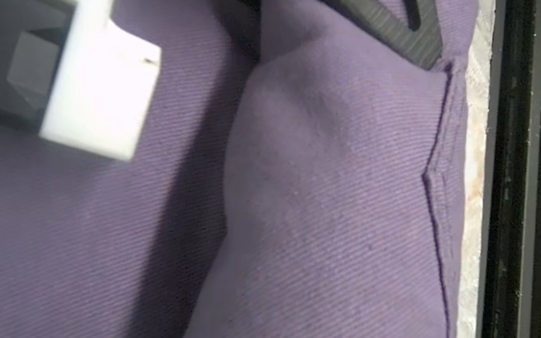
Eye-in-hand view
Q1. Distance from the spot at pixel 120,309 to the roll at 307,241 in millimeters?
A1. 78 mm.

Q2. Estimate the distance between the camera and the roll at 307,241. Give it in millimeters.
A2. 121 mm.

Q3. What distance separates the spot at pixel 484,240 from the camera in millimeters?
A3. 205 mm.

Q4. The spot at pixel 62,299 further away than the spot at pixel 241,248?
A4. Yes.

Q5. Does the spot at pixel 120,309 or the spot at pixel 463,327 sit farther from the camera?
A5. The spot at pixel 463,327.

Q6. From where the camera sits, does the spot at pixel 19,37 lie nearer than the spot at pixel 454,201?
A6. Yes.

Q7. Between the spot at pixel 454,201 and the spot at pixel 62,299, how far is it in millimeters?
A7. 134 mm.

